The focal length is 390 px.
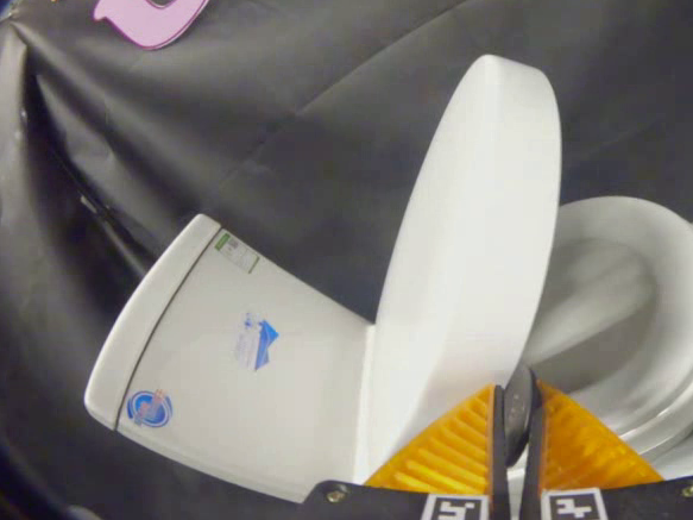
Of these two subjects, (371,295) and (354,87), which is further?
(371,295)

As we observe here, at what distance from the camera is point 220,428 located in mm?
364

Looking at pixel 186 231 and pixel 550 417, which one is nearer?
pixel 550 417

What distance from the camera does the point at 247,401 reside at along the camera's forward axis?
0.409 metres

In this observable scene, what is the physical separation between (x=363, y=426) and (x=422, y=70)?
61.7 centimetres

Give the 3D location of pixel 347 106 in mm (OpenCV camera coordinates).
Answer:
(-18, -302, 645)

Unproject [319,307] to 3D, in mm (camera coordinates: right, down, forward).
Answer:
(-44, 79, 579)

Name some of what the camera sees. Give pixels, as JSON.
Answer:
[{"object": "lid", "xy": [467, 250]}]

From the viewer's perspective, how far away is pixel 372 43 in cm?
56.1

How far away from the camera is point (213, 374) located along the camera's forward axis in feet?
1.319

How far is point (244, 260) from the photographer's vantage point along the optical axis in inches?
21.53

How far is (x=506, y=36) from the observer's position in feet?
1.609

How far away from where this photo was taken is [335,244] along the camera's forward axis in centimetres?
85.5

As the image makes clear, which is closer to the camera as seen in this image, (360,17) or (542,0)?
(542,0)

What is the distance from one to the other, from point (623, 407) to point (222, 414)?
385 millimetres

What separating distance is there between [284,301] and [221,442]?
0.247 meters

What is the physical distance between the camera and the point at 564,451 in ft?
0.267

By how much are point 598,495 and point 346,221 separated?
770mm
